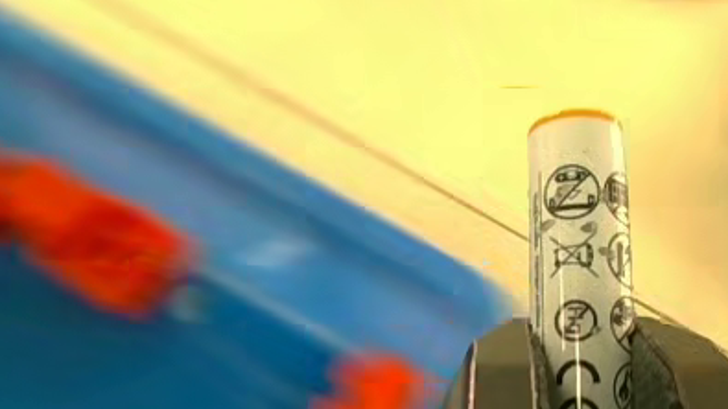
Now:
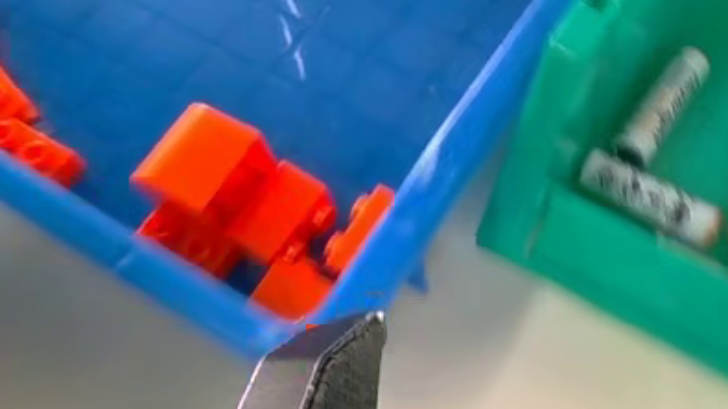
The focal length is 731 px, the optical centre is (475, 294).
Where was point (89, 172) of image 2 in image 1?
out of view
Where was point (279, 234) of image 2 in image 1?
out of view
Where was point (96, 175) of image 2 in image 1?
out of view
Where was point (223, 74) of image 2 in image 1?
out of view
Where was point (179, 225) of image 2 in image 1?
out of view
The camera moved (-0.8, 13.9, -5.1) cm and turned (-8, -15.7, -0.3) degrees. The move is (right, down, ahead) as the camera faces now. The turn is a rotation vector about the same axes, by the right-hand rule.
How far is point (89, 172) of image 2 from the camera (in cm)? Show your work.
In image 1: out of view, so can't triangulate
Depth ≈ 24.7 cm
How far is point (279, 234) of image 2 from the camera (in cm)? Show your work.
In image 1: out of view, so can't triangulate
Depth ≈ 21.7 cm
